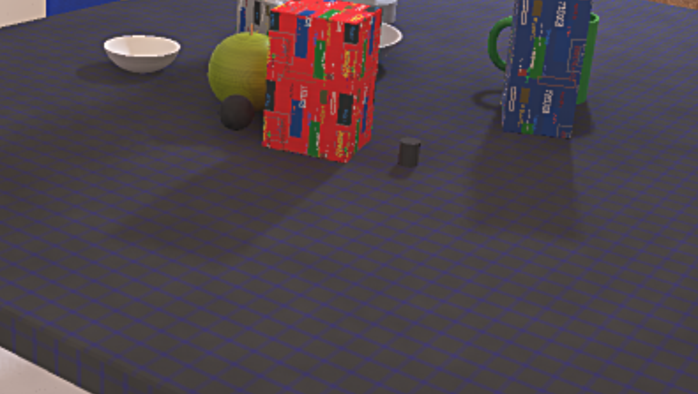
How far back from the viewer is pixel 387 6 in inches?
54.87

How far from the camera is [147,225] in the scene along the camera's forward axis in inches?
32.10

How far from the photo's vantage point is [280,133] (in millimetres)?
972

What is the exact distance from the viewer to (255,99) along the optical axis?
3.394 ft

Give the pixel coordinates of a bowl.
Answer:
[142,48]

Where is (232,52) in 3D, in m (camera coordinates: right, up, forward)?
(-0.109, 0.136, 1.027)

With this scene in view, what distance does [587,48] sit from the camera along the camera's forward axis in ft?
3.763

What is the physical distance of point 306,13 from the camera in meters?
0.931

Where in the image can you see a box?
[320, 76]

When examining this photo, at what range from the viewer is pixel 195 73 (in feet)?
3.830

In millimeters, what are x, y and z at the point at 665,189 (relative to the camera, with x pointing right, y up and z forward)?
(271, 7, 965)

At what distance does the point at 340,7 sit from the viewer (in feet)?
3.142

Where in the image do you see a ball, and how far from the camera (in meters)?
(235, 112), 0.996 meters

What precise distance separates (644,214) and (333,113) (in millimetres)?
269
